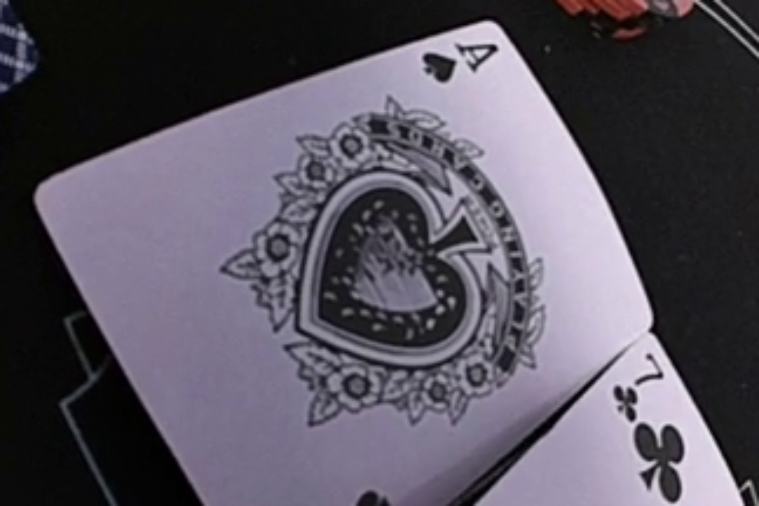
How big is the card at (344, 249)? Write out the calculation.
Real span ~ 6.1 cm
Opposite edges: (255, 99), (479, 475)
Apparent span = sqrt((479 - 255)**2 + (475 - 99)**2) = 438 px
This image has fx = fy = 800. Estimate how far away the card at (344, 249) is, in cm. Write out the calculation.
Distance = focal length * real span / apparent span = 800 * 6.1 / 438 = 11.1 cm
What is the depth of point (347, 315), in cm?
10.3
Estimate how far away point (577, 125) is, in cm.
14.2
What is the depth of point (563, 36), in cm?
14.5
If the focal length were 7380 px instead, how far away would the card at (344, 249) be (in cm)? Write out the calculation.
Distance = focal length * real span / apparent span = 7380 * 6.1 / 438 = 102.8 cm
